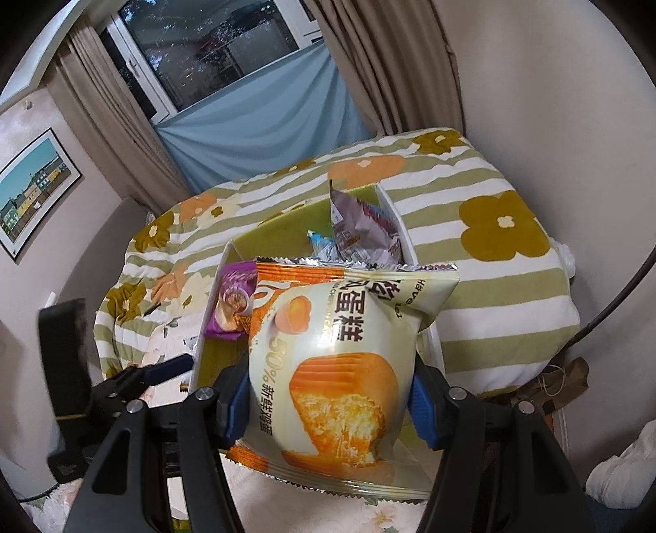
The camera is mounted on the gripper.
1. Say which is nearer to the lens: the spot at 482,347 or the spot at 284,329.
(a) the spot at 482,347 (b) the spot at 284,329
b
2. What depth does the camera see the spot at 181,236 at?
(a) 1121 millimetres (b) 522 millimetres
a
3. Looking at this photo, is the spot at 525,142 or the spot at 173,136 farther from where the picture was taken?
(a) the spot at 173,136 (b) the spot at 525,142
a
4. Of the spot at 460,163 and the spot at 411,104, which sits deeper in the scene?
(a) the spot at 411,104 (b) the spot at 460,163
a
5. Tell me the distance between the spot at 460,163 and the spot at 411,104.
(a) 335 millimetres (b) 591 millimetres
b
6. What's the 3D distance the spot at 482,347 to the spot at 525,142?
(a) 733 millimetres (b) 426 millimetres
a
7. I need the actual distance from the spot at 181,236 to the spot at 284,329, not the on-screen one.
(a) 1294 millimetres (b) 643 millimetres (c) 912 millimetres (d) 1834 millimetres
a
